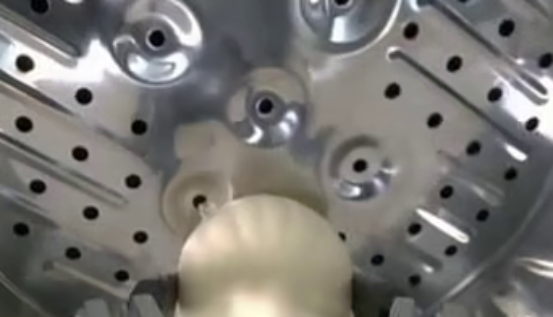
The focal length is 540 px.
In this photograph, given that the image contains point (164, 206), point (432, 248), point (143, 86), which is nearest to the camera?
point (143, 86)

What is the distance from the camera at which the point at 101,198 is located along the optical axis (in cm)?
22.6

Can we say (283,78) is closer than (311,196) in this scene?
Yes

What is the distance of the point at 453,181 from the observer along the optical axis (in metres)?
0.247

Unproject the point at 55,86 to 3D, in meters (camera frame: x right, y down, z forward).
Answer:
(-0.086, -0.028, 0.204)

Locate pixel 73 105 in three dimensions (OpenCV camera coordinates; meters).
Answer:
(-0.081, -0.021, 0.208)

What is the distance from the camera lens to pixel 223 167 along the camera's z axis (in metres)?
0.229

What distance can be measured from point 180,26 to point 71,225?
100 mm

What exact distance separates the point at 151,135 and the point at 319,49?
3.00 inches

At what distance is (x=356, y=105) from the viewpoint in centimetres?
22.5

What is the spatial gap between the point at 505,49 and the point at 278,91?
0.093 m

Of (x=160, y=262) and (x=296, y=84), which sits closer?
(x=296, y=84)

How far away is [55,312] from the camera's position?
24.4 cm

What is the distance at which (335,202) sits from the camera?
9.55 inches

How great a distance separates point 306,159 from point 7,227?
133mm

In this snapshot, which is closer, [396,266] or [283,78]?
[283,78]

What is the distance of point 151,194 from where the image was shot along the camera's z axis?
0.754 feet

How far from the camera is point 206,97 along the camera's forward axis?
0.215m

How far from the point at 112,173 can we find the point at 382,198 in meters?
0.119

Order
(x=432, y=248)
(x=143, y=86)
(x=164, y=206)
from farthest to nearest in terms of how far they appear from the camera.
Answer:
(x=432, y=248) > (x=164, y=206) > (x=143, y=86)

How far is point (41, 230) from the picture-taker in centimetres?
22.8

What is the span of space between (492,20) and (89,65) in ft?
0.521

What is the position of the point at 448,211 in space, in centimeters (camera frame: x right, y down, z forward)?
(7.9, 2.4, 25.2)
